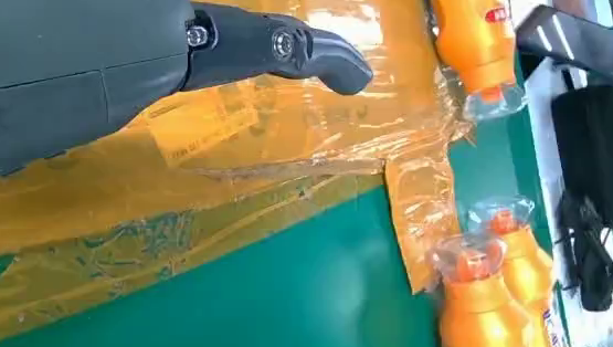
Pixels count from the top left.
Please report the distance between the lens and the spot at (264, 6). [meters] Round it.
The depth is 0.30 meters.
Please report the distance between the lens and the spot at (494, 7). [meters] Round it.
The depth is 0.44 meters.
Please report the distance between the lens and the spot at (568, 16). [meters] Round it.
The depth is 0.71 meters.
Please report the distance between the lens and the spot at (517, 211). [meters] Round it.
The depth is 0.49 meters.
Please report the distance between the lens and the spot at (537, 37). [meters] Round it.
The depth is 0.68 meters.
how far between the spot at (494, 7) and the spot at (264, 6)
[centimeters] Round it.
~24 centimeters
